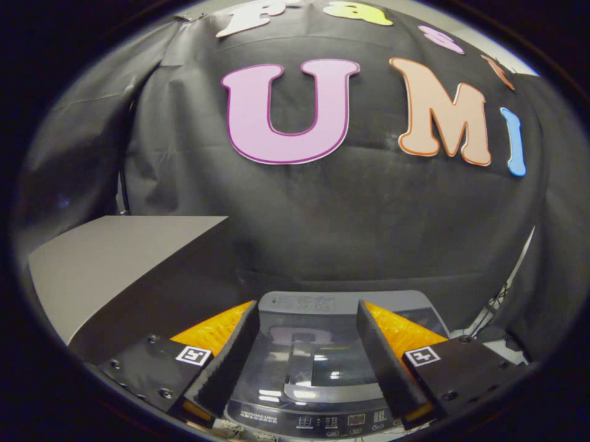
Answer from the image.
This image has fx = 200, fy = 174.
Compute the depth difference, the black cloth wall near (347, 227) minus the washing machine near (310, 368). (in centimeters)
Answer:
19.8 cm
Compare the depth of the point at (157, 179) and the point at (330, 315). Which is farther?
Answer:
The point at (157, 179)
Between the washing machine near (310, 368) and the black cloth wall near (347, 227), how far is it? (in centimeters)
Answer:
31.9 cm
Would you say the point at (383, 93) or the point at (466, 259) is farther from the camera?
Answer:
The point at (466, 259)
How far away does the point at (327, 170) sit from the point where this was shot? (in centimeters)
Answer:
37.9 cm
Checking: how far is the point at (460, 110) from my camera right now? (in centimeters)
Answer:
28.2 cm
